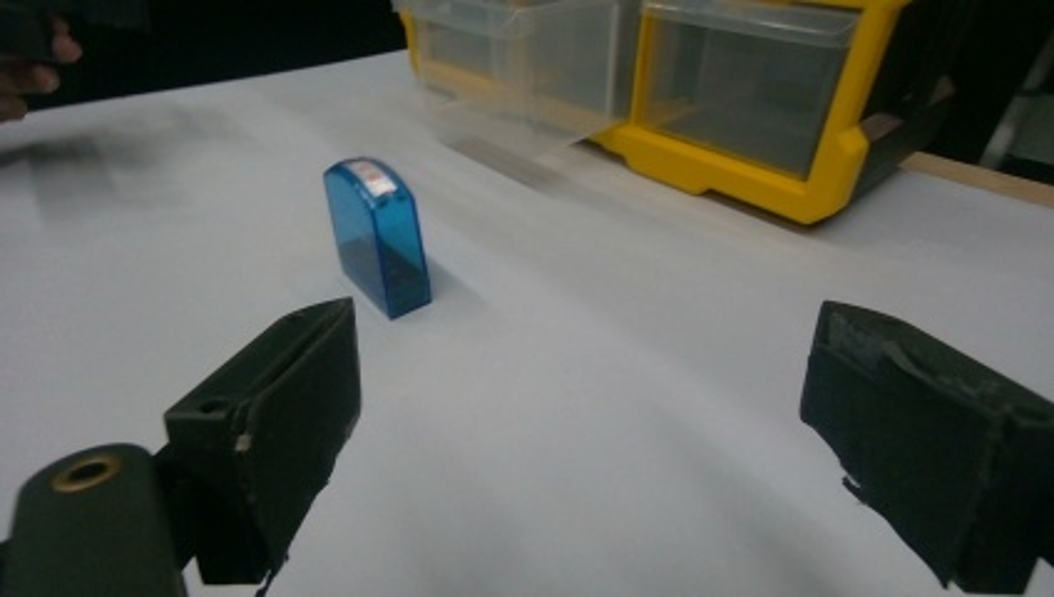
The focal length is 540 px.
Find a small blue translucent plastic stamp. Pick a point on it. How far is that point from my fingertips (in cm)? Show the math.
Where the fingertips would meet: at (568, 329), depth ≈ 11.2 cm
Small blue translucent plastic stamp: at (371, 197), depth ≈ 20.8 cm
Ahead = object depth - fingertip depth = 20.8 - 11.2 = 9.6 cm
Right of the fingertips ≈ -6.8 cm
Down from the fingertips ≈ -4.5 cm
Distance = sqrt(ahead^2 + right^2 + down^2) = sqrt(9.6^2 + (-6.8)^2 + (-4.5)^2) = 12.6 cm
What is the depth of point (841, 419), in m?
0.084
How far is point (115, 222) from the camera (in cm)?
30.4
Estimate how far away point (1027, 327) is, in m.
0.225
